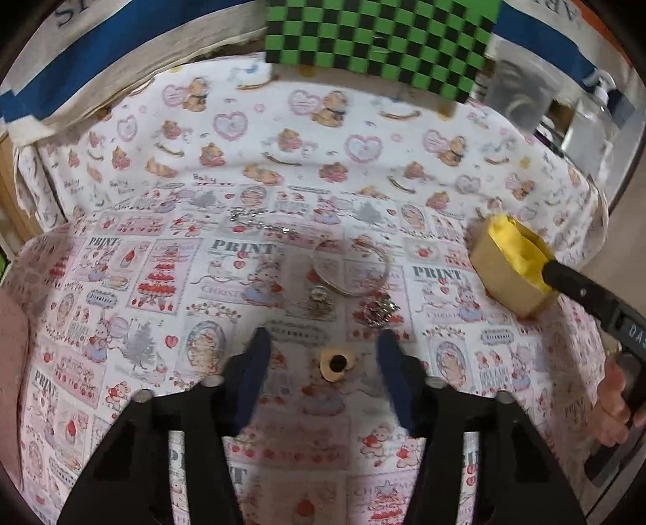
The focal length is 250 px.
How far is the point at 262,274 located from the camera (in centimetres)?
18.2

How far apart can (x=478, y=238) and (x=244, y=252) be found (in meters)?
0.239

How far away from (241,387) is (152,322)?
0.121 metres

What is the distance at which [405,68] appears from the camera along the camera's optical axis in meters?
0.138

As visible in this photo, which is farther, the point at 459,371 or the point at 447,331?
the point at 447,331

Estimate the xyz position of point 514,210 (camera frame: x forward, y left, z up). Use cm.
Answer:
(26.1, -26.8, 8.2)

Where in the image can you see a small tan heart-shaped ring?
(334, 364)

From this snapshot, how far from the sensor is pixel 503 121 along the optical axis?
175 mm

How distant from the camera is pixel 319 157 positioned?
22.8 centimetres

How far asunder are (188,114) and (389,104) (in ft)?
0.631

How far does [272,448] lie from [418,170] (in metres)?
0.272

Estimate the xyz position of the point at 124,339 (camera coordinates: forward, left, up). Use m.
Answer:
(0.134, 0.145, -0.052)

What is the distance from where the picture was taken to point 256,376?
0.086 meters

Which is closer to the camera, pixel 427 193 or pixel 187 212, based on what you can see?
pixel 187 212

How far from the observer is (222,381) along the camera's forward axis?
72 millimetres

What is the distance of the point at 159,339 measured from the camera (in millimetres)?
140

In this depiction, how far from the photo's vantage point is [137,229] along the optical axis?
20.1 cm

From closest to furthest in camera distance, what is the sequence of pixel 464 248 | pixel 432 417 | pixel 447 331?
pixel 432 417 → pixel 447 331 → pixel 464 248
